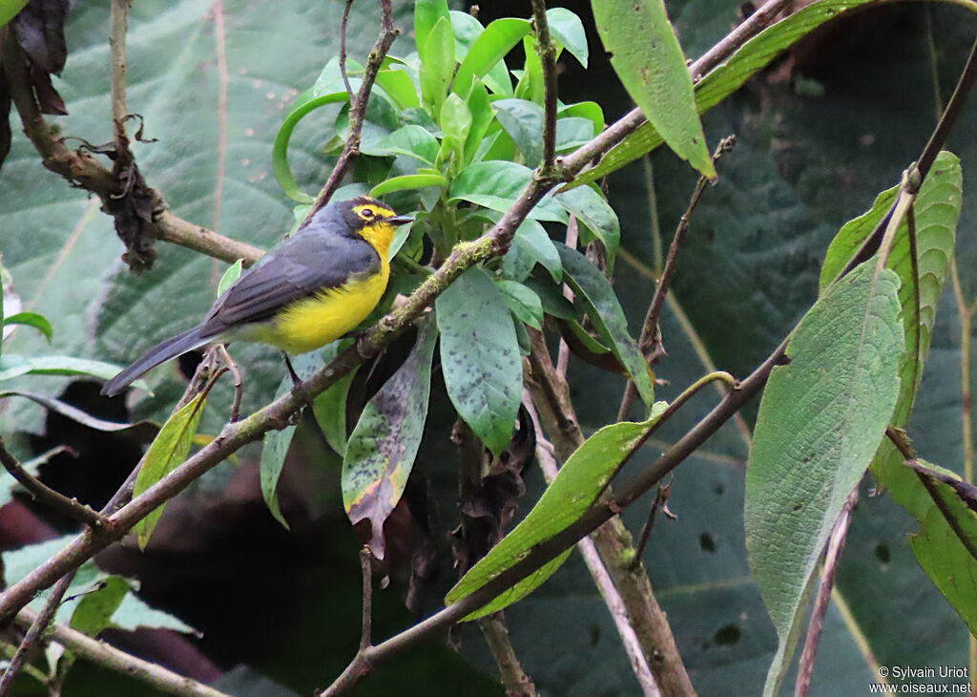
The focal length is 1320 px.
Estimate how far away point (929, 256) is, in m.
0.317
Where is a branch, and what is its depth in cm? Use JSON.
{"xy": [668, 275], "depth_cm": 39.9}
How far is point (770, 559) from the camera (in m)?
0.267
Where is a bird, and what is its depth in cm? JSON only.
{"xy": [295, 287], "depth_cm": 40.6}
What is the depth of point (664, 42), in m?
0.242
